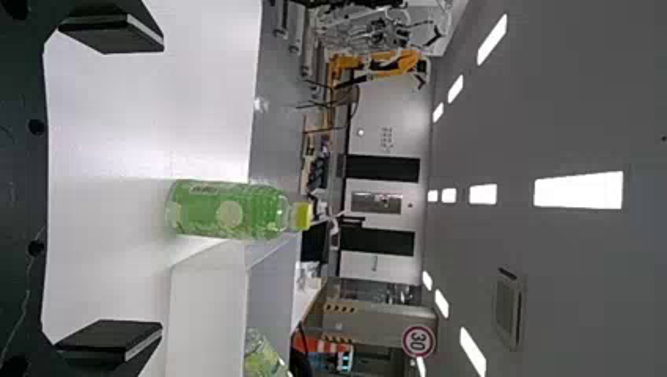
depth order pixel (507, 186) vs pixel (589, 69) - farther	pixel (507, 186)
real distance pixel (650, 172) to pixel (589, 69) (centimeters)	119
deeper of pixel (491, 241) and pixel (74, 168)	pixel (491, 241)
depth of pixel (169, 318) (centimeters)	38
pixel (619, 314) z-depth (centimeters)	227
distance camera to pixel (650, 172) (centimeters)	211
